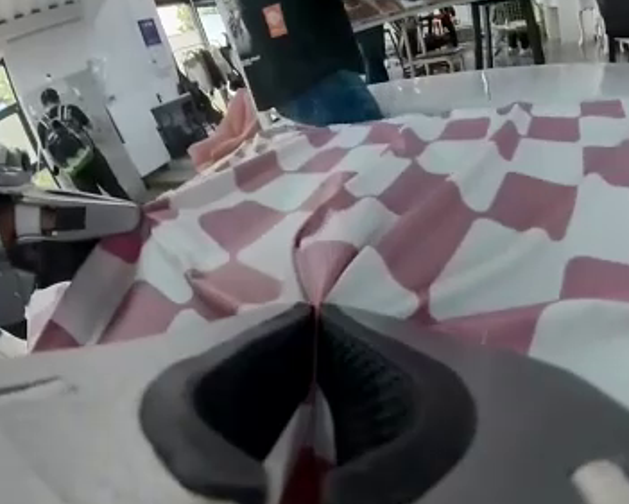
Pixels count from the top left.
the surface at (162, 61) depth - 3.25m
how much farther the surface at (224, 65) is than the surface at (113, 112) - 1.00m
straight-line distance the surface at (199, 70) to the surface at (181, 131) - 1.14m
the surface at (185, 85) camera range - 3.66m
